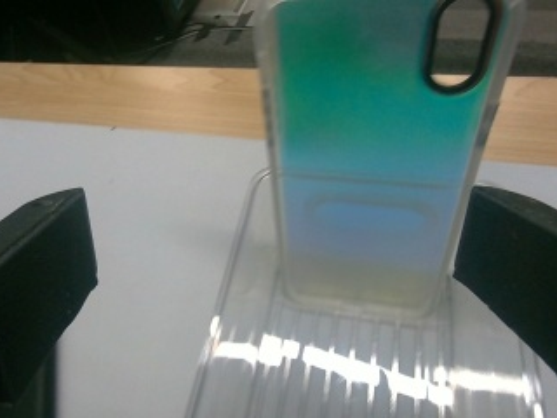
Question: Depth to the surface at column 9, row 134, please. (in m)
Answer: Estimated at 0.321 m.

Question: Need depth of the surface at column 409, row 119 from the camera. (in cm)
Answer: That's 13.2 cm.

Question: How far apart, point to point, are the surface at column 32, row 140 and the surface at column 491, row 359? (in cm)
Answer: ~36.2 cm

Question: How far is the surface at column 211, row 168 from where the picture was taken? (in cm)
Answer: That's 26.8 cm.

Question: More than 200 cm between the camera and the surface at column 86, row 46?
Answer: No

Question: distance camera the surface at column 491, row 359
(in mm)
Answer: Around 182 mm.

